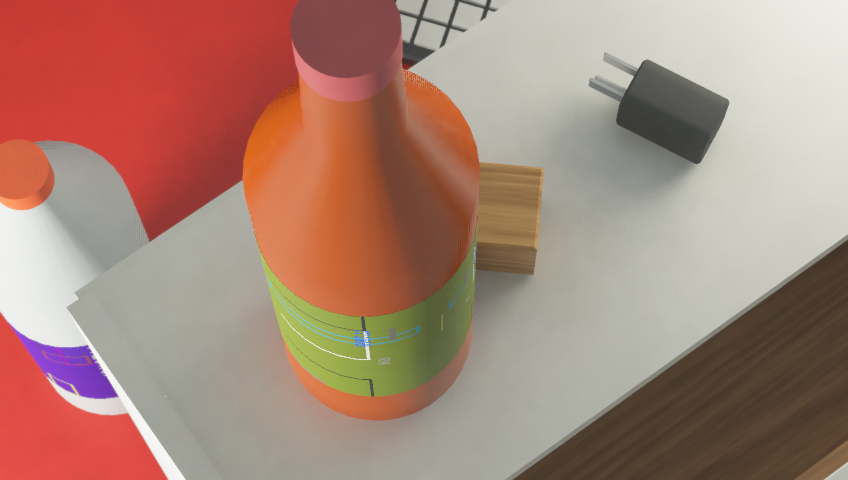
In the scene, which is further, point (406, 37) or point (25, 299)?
point (406, 37)

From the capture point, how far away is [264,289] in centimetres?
86.9

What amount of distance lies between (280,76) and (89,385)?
250 mm

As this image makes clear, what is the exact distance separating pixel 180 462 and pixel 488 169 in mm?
168

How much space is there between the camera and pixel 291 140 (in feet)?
2.119

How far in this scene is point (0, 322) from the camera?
1.305 m

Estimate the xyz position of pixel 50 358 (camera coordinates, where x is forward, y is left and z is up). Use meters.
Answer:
(1.171, 0.204, -0.065)

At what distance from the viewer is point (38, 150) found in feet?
3.303

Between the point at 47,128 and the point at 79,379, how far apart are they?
20.7 cm

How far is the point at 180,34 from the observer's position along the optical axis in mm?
1363

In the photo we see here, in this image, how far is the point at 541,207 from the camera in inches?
34.60

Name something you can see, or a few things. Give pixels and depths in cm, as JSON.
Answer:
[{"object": "cube", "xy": [508, 217], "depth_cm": 84.1}, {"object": "charger", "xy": [665, 107], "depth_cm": 86.2}]

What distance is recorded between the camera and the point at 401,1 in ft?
4.429

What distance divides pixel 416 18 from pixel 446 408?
538mm

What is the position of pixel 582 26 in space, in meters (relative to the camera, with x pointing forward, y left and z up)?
(0.904, -0.067, 0.090)

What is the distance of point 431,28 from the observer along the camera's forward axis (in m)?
1.344

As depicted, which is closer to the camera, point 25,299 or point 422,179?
point 422,179

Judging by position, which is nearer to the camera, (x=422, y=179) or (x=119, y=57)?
(x=422, y=179)
